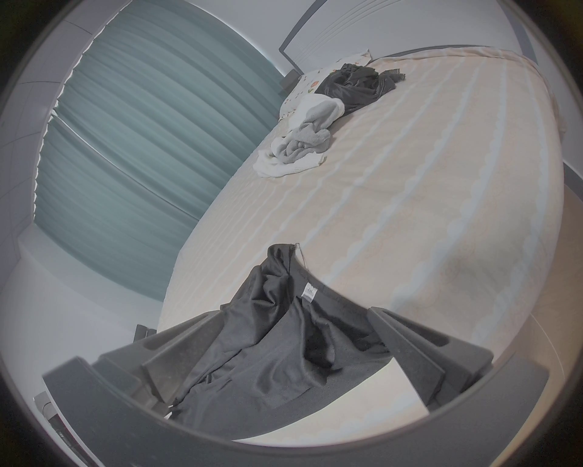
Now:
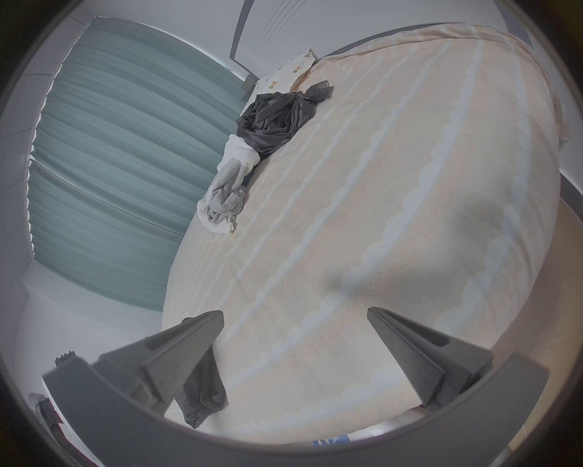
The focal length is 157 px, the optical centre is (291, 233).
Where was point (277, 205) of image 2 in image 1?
[391, 129]
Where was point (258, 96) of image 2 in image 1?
[346, 64]
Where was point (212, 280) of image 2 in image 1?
[290, 213]
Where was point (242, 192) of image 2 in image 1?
[328, 134]
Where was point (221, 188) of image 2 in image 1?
[312, 122]
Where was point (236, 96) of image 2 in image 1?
[275, 89]
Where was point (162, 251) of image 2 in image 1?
[172, 234]
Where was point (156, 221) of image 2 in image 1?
[172, 200]
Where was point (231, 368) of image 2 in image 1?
[379, 286]
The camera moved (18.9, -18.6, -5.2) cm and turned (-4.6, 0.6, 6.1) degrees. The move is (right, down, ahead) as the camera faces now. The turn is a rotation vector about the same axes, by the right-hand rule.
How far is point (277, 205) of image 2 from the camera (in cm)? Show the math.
Same point in image 1: (391, 129)
Lens distortion: too large to triangulate
Depth ≈ 27.1 cm
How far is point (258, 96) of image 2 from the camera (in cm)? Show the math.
Same point in image 1: (346, 64)
Lens distortion: too large to triangulate
Depth ≈ 32.1 cm
